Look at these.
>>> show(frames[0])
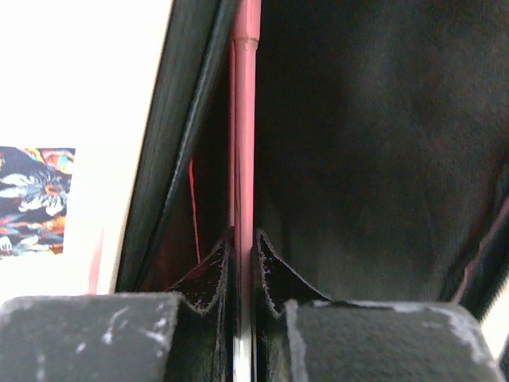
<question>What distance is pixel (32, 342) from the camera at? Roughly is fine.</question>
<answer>31 millimetres.</answer>
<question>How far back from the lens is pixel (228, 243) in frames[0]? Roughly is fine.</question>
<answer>121 millimetres.</answer>
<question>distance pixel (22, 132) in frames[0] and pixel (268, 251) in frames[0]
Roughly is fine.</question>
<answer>251 millimetres.</answer>
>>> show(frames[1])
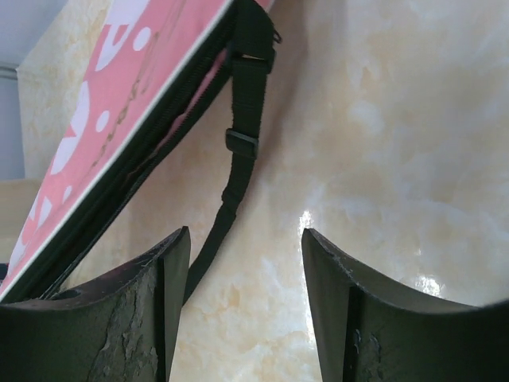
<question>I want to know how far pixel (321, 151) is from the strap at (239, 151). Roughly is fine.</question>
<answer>56 millimetres.</answer>
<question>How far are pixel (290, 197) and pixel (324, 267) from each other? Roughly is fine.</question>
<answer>128 millimetres.</answer>
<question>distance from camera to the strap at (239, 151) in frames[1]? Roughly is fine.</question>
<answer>211 millimetres.</answer>
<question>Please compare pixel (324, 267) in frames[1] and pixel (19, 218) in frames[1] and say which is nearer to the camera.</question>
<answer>Pixel (324, 267) in frames[1].</answer>
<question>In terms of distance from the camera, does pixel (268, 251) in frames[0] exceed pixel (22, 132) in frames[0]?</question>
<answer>No.</answer>
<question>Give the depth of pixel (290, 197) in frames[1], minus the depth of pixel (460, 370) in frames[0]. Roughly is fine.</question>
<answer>205 millimetres.</answer>
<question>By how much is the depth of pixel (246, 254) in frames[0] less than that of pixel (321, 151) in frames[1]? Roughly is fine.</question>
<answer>106 millimetres.</answer>
